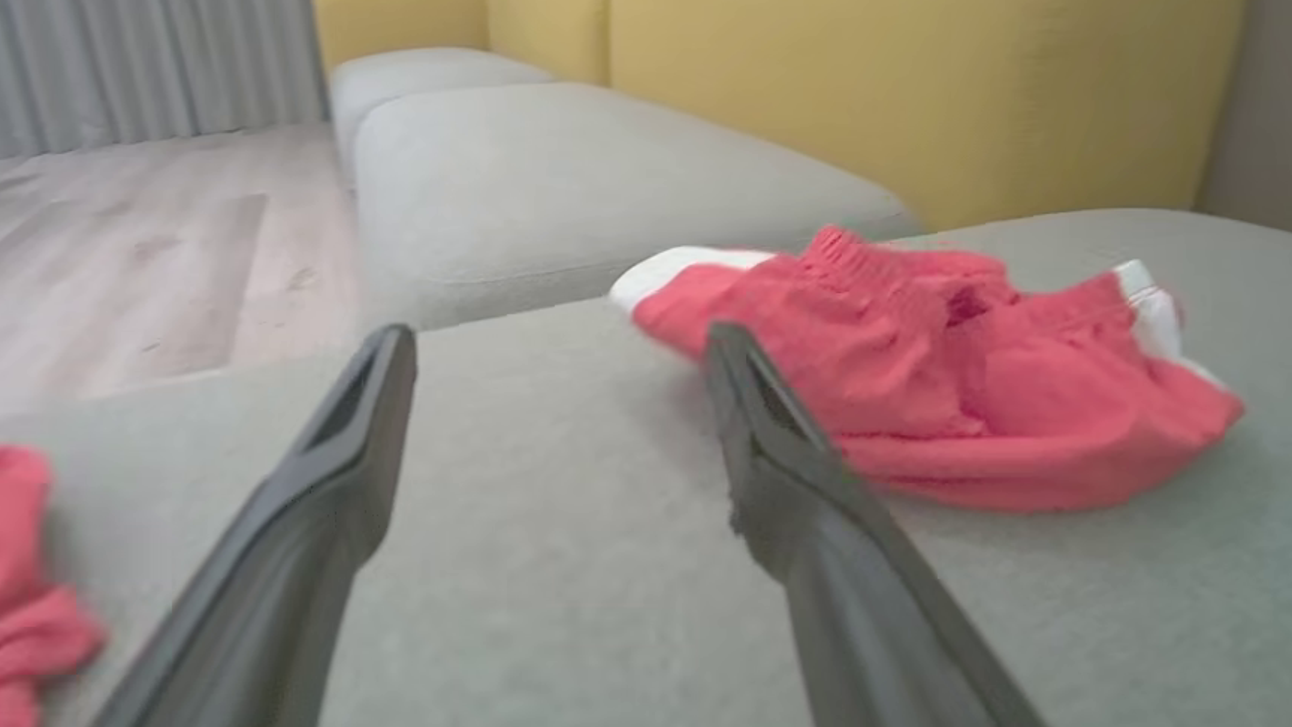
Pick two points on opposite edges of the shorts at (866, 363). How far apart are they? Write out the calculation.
Actual size: about 21.6 cm
Endpoints: (655, 341), (1239, 404)
Size in pixels = sqrt((1239 - 655)^2 + (404 - 341)^2) = 587 px
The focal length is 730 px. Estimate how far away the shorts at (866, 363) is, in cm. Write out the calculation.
Depth = focal length * actual size / size in pixels = 730 * 21.6 / 587 = 26.9 cm
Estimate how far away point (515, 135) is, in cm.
102.9
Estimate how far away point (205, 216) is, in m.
2.08
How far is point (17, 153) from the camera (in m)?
3.14
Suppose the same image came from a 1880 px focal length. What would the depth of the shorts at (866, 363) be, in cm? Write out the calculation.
Depth = focal length * actual size / size in pixels = 1880 * 21.6 / 587 = 69.2 cm
